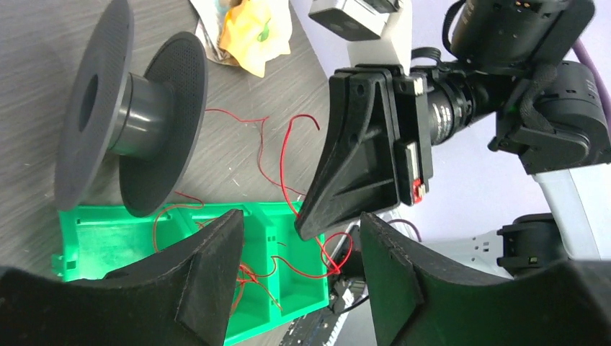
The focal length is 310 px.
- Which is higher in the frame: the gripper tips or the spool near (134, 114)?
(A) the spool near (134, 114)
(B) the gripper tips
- (A) the spool near (134, 114)
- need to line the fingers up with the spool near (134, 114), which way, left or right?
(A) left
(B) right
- (A) left
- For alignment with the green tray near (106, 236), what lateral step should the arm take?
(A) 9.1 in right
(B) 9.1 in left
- (B) 9.1 in left
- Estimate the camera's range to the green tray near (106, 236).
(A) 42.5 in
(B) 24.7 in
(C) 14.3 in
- (C) 14.3 in
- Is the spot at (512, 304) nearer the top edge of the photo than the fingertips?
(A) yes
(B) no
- (B) no
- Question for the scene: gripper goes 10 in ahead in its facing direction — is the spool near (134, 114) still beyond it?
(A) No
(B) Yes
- (A) No
